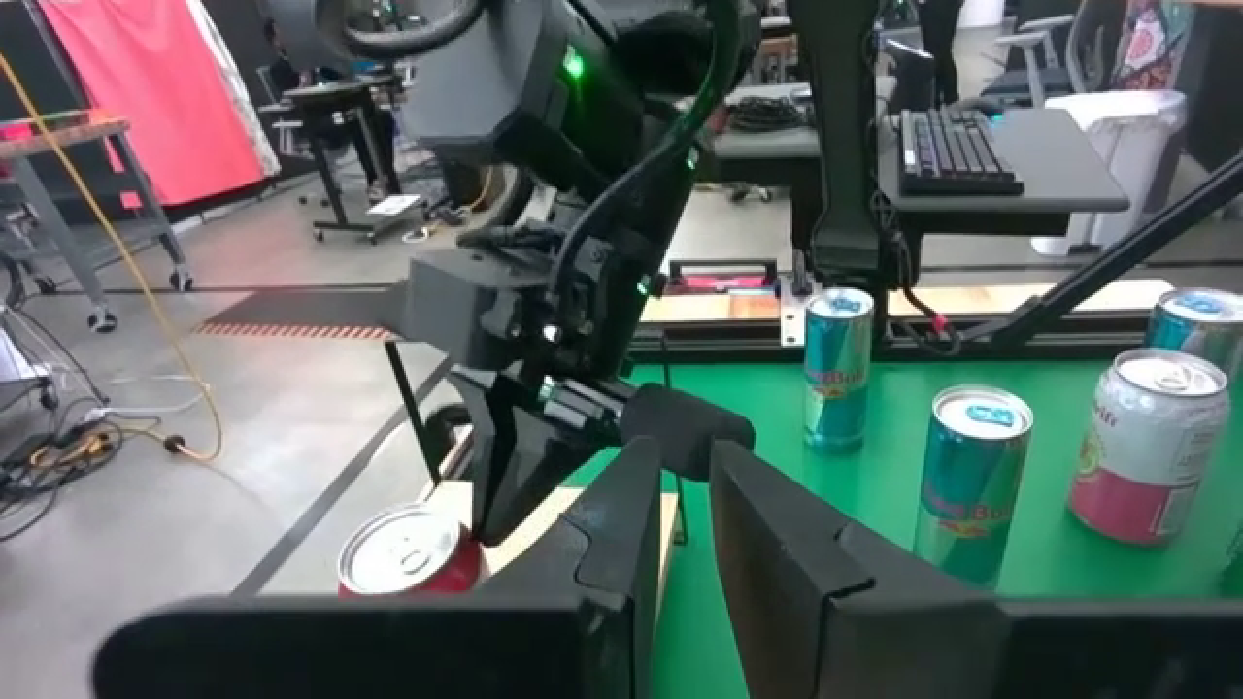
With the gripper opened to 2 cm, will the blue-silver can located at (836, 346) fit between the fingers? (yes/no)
No.
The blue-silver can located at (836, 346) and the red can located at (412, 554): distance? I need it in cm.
34.8 cm.
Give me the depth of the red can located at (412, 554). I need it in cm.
29.1 cm.
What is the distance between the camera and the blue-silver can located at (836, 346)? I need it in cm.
49.4 cm.
